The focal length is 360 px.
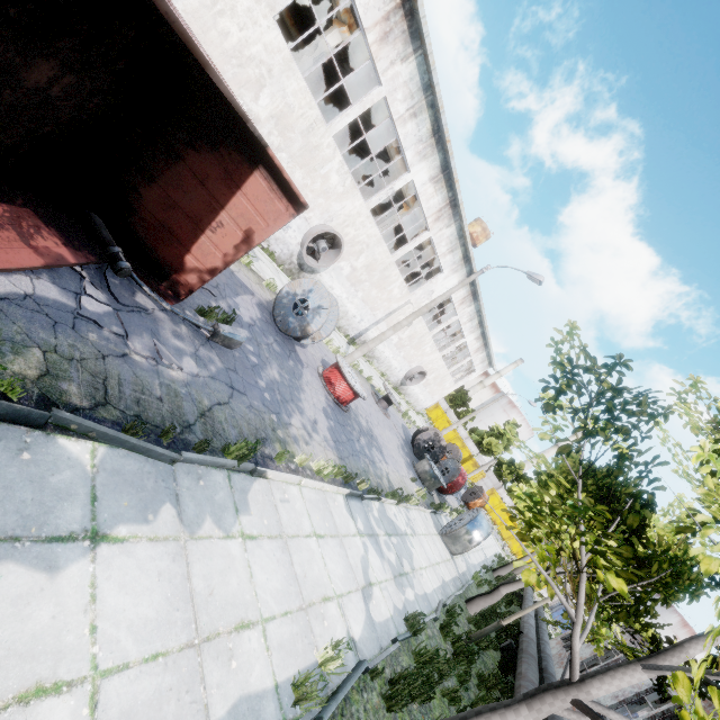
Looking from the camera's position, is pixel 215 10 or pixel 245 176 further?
pixel 215 10

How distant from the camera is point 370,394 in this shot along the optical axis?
20.9 m

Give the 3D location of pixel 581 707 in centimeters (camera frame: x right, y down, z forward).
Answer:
(234, 367, 380)

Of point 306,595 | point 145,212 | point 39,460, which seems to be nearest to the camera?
point 39,460

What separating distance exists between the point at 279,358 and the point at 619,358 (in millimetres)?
8261

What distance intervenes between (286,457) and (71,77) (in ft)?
19.8

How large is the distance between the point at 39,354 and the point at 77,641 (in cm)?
271

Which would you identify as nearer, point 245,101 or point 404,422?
point 245,101

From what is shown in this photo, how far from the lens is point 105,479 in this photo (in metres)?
3.60

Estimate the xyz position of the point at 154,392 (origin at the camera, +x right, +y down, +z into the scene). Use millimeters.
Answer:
(-2836, 443, 4973)

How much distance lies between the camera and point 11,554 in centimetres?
263

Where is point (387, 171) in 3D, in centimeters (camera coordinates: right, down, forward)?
(236, -1610, 3077)

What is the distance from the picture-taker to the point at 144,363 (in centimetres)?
512

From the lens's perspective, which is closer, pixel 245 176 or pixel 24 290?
pixel 24 290

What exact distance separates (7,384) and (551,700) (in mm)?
6362

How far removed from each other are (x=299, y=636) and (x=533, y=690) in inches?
112

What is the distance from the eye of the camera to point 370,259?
20.6 metres

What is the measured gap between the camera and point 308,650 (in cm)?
470

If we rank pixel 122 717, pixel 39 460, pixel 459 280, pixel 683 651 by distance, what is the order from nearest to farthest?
pixel 122 717
pixel 39 460
pixel 683 651
pixel 459 280

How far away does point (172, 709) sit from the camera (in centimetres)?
296

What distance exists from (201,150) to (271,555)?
20.2 feet

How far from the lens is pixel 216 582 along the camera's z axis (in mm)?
4035

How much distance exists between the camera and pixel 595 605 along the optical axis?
4.79m
